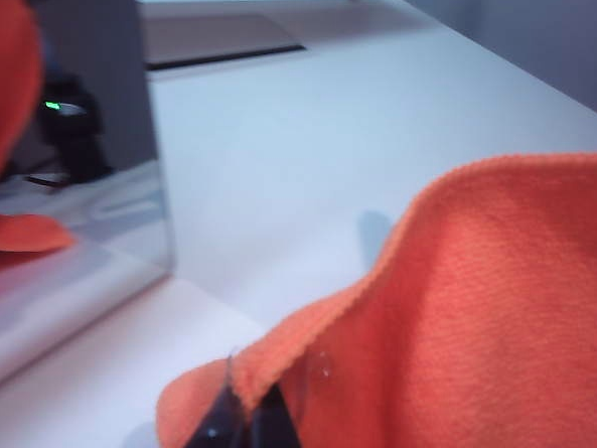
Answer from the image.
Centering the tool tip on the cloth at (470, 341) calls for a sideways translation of 2.3 in to the right.
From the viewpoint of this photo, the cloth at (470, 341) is 5.1 in away.
